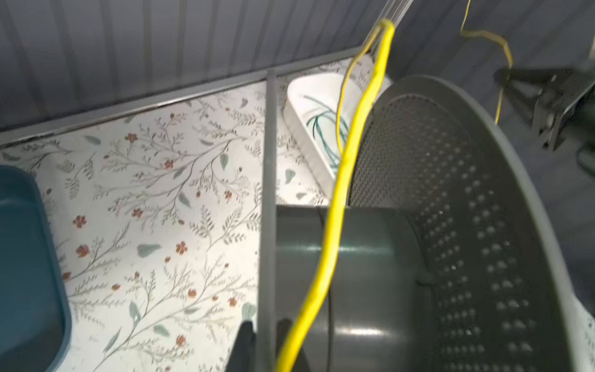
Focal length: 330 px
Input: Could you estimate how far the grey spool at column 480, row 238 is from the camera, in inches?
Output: 4 in
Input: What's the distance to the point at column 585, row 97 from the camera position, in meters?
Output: 0.38 m
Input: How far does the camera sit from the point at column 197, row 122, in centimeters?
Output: 57 cm
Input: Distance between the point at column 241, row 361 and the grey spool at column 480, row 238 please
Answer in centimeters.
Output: 8 cm
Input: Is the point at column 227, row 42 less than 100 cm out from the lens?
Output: yes
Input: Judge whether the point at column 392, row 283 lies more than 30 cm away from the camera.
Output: no
